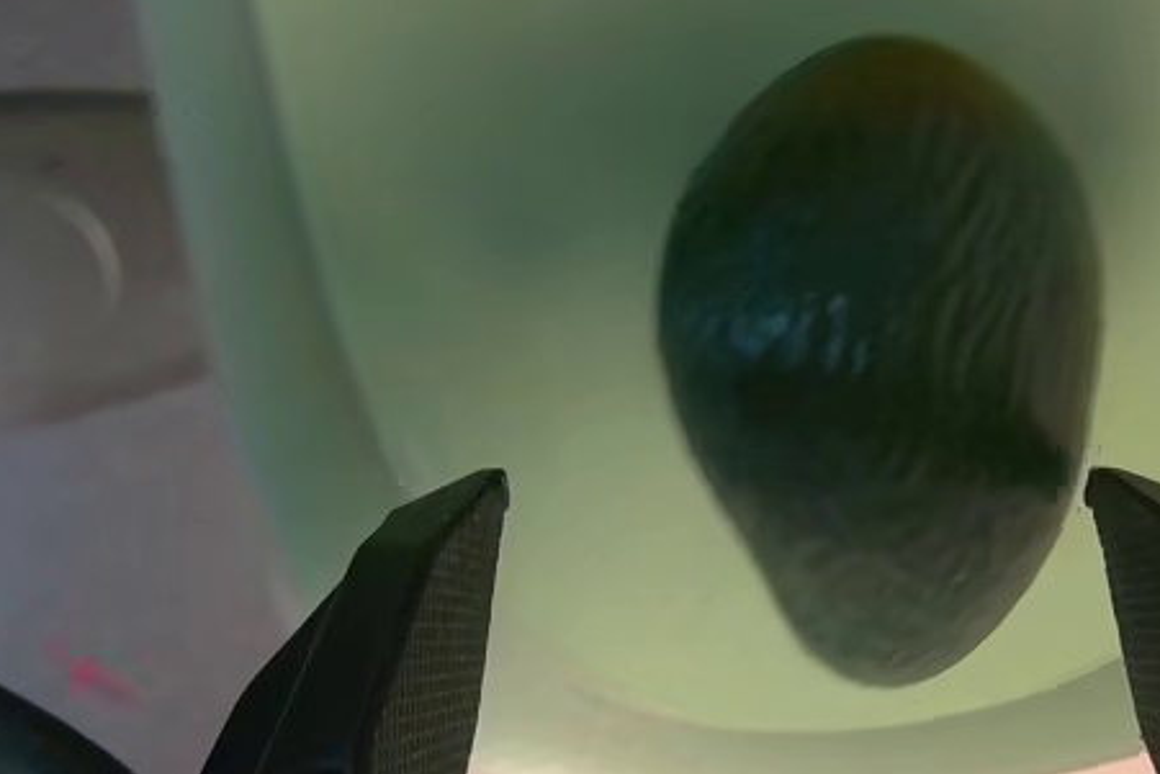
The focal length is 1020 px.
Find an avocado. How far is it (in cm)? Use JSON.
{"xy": [886, 356], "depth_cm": 11.7}
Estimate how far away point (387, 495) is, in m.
0.170
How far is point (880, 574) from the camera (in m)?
0.135
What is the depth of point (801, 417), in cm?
12.2
